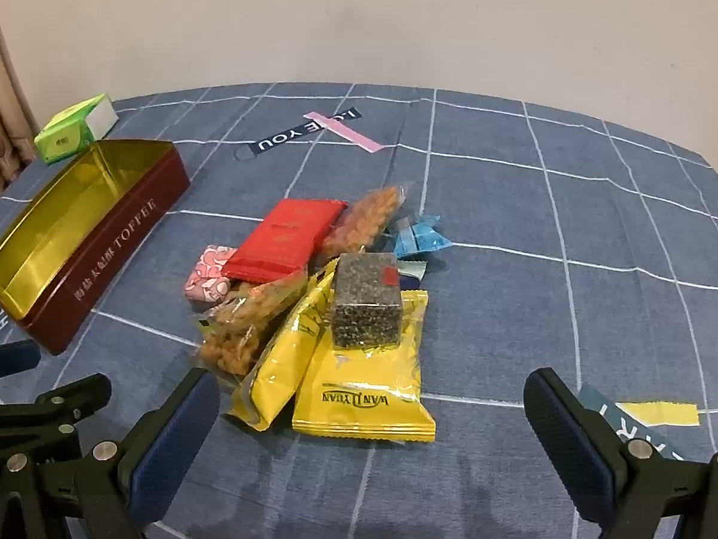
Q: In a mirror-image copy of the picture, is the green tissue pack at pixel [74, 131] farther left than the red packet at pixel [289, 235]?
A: no
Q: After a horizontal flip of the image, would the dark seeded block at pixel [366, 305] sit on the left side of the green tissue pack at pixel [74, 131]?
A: yes
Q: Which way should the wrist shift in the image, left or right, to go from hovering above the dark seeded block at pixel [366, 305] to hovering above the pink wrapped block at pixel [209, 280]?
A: left
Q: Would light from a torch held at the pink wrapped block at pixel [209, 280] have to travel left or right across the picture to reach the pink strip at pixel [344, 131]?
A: right
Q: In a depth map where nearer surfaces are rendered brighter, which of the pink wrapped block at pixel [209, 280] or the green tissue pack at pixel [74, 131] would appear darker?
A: the green tissue pack
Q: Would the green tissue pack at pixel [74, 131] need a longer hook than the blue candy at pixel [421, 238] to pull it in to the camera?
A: yes
